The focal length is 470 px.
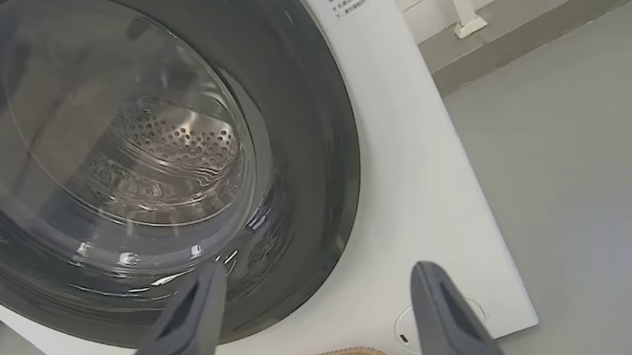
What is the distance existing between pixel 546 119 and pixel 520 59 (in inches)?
10.58

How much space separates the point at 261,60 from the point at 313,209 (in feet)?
0.456

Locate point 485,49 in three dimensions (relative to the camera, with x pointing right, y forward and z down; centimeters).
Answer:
(37.2, 107.5, -28.3)

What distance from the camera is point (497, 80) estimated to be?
107.6 cm

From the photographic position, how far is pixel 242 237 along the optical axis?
19.05 inches

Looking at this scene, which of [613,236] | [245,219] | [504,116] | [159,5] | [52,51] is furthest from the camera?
[504,116]

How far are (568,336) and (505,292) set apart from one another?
4.16 inches

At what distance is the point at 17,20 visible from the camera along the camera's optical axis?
0.381 m

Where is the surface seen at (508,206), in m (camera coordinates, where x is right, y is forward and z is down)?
(0.308, 0.770, 0.047)

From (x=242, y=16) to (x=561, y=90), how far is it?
0.790 meters

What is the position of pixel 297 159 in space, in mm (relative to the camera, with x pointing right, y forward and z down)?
(-17, 403, -15)

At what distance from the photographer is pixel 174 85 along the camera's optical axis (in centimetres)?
43.7

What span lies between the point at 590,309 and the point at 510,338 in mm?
97

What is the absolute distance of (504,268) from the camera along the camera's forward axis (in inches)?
19.92

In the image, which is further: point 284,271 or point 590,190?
point 590,190

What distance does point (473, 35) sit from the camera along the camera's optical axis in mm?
1129

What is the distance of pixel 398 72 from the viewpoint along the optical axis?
39.5 centimetres

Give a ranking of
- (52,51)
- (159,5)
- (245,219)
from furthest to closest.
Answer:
(245,219) > (52,51) > (159,5)

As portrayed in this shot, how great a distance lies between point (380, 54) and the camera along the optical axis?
0.388m

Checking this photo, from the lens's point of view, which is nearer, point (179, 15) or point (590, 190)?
point (179, 15)

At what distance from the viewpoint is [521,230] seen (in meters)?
0.713

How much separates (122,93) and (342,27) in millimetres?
216

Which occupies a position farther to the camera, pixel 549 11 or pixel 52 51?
pixel 549 11
